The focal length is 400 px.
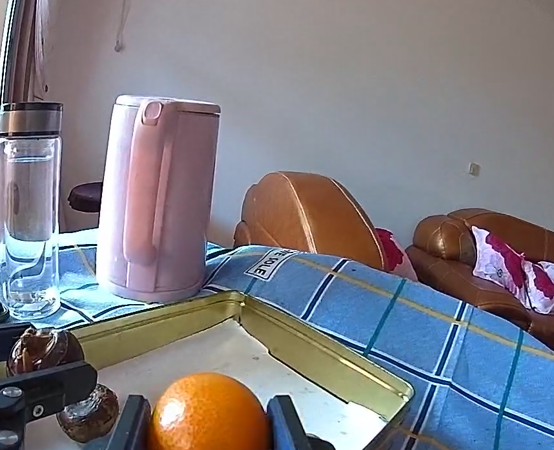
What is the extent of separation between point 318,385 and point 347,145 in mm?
2378

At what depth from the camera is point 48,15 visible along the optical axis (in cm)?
174.1

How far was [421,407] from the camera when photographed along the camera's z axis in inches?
12.38

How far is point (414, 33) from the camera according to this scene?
2444 mm

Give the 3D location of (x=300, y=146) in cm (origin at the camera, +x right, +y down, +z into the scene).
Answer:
(16.0, -50.7, 252.1)

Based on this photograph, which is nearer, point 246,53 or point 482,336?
point 482,336

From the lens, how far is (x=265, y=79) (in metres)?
2.400

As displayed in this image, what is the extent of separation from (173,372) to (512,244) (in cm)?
286.6

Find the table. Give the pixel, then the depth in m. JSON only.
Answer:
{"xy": [492, 377], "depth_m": 0.336}

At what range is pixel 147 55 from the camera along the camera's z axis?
2.258m

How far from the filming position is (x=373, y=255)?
4.219 feet

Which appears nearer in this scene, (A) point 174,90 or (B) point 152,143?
(B) point 152,143

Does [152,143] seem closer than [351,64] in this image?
Yes

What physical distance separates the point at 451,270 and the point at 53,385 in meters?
2.366

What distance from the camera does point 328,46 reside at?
7.873 ft

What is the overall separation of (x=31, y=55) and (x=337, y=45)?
1.841 metres

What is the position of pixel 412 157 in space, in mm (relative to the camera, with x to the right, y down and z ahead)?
(944, -490, 2633)

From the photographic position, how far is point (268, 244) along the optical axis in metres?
1.675
